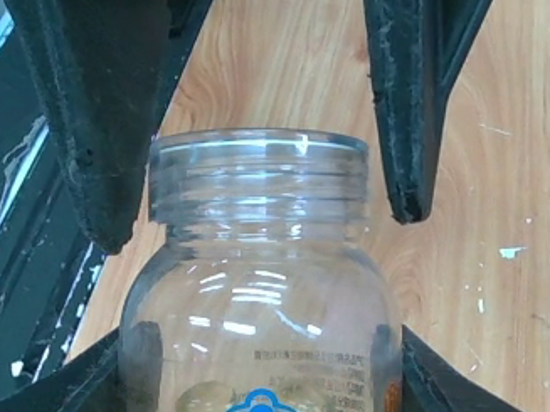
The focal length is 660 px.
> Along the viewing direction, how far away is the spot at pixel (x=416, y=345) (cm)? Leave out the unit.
12.2
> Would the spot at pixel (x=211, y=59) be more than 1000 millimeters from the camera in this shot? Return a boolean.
False
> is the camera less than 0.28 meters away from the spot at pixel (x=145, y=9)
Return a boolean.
True
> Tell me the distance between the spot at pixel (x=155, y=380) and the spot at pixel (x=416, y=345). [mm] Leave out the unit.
50
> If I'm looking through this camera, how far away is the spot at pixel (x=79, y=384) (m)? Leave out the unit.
0.103
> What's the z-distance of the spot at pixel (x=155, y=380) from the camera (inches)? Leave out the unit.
3.9
